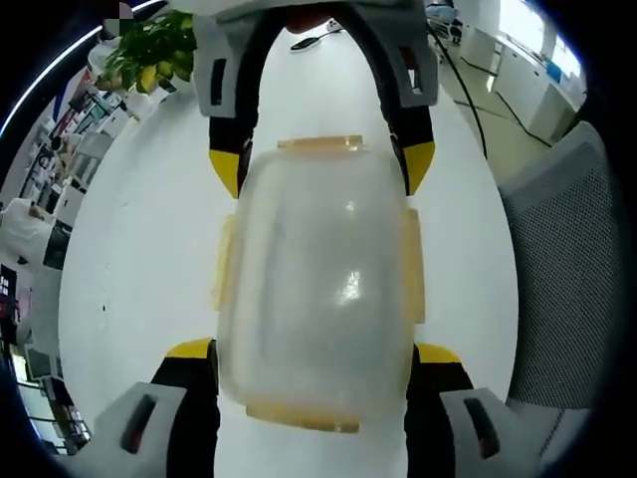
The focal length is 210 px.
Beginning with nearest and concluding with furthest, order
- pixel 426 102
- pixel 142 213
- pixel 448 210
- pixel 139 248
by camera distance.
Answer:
pixel 426 102, pixel 448 210, pixel 139 248, pixel 142 213

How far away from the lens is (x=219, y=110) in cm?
8.2

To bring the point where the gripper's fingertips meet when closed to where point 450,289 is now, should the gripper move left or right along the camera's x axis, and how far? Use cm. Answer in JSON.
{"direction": "right", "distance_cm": 12.1}

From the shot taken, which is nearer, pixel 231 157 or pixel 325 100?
pixel 231 157

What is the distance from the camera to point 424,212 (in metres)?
0.183

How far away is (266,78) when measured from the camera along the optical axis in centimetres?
33.0

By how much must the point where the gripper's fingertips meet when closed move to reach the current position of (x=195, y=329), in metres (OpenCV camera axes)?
(-0.124, 0.037, 0.059)

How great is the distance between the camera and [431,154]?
0.330ft

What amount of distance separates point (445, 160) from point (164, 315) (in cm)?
37.9

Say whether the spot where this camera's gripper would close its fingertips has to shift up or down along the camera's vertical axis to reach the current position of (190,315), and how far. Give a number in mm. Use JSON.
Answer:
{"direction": "down", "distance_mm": 24}

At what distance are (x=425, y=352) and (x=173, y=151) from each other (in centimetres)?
44.7

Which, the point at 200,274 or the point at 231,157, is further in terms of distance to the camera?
the point at 200,274

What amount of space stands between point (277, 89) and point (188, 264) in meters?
0.327

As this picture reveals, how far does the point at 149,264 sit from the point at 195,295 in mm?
107

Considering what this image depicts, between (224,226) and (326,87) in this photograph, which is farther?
(326,87)

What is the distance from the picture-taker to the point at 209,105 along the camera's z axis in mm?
79

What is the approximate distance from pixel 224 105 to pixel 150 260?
249mm

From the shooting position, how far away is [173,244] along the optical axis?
22.4 centimetres

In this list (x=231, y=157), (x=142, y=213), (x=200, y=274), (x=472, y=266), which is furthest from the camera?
(x=142, y=213)

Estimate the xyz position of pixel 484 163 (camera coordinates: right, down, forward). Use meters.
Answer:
(0.215, -0.105, 0.189)

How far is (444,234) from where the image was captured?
6.81 inches

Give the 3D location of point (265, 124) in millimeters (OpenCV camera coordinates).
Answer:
(-74, -176, 264)

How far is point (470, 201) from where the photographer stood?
17.8 cm

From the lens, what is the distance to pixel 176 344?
181mm

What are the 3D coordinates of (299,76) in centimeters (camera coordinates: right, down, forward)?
(-3.3, -32.8, 30.8)

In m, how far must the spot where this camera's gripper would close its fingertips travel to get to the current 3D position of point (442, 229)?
0.149

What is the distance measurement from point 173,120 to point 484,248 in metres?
0.629
